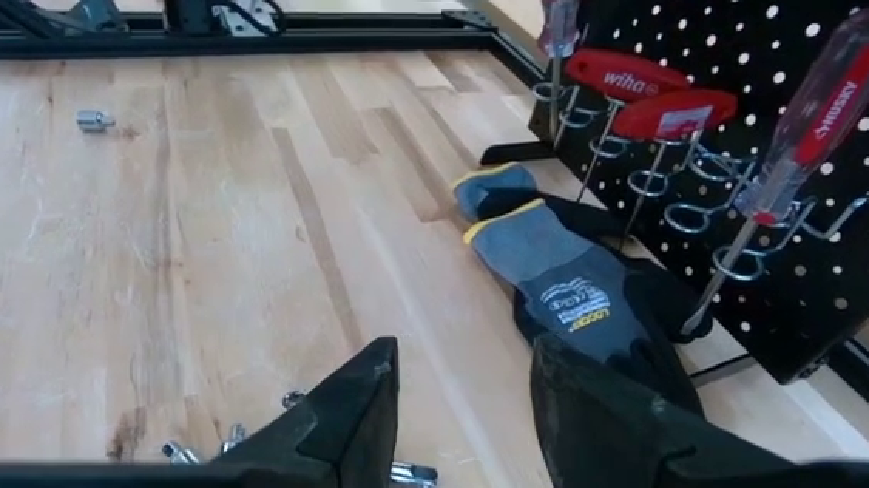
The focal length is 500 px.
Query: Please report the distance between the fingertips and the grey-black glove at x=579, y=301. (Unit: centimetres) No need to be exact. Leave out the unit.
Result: 24
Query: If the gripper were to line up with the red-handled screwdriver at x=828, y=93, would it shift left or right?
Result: right
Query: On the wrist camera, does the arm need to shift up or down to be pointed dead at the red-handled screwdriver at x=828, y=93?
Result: up
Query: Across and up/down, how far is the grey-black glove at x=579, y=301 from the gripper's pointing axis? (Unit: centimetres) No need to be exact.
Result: right by 10, then down by 8
